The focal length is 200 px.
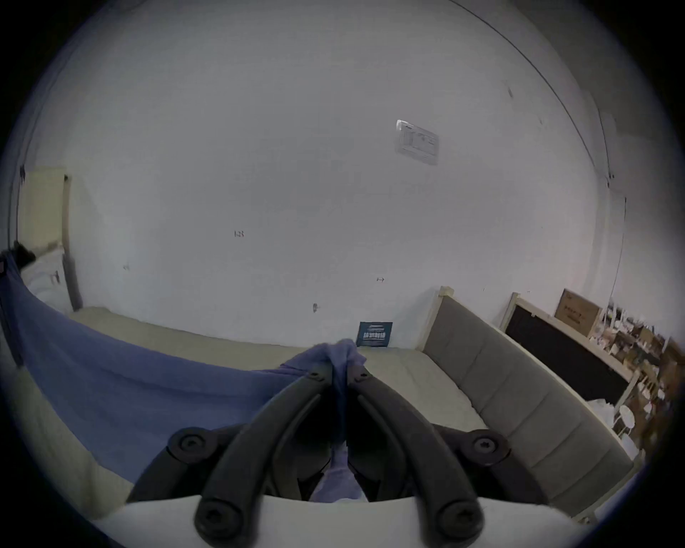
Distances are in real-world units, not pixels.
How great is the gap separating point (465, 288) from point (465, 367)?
0.499 m

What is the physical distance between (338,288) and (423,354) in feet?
1.793

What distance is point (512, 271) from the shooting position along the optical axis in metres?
1.084

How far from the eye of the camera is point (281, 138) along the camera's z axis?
621mm

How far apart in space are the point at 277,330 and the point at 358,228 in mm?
565

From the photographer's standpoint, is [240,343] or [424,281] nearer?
[240,343]

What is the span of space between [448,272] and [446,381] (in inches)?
20.99

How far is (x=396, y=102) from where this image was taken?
2.097 feet

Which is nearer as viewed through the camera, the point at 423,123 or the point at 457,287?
the point at 423,123

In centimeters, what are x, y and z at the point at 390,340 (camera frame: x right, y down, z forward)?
(24.9, 34.5, 100.7)

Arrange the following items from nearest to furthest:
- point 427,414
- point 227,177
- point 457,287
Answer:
point 427,414 → point 227,177 → point 457,287

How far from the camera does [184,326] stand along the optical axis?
752 millimetres

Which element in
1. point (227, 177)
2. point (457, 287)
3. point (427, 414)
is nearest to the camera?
point (427, 414)

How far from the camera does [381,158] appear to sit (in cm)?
71.8

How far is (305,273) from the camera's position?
0.811m

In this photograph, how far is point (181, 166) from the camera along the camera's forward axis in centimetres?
55.8

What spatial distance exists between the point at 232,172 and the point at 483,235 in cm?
123.7

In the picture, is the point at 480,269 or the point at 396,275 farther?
the point at 480,269

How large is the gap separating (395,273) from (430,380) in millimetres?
494

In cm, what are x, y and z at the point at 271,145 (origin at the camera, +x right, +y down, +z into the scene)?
(-26.2, -47.7, 62.3)

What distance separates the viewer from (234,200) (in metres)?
0.660

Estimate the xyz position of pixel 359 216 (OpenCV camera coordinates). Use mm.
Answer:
(68, -230, 780)

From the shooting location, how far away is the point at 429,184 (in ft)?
2.595
